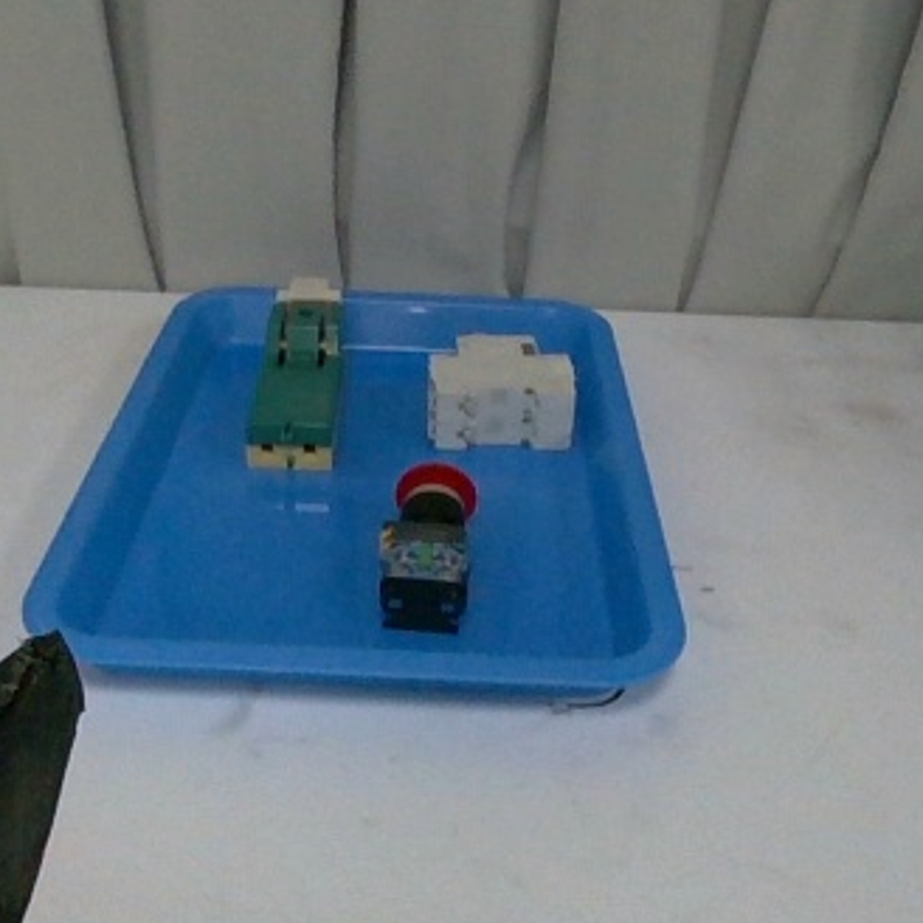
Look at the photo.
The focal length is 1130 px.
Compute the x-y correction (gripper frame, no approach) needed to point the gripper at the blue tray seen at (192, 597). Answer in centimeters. left 10.6; down 25.1
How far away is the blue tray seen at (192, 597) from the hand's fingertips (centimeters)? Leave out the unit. 41.5
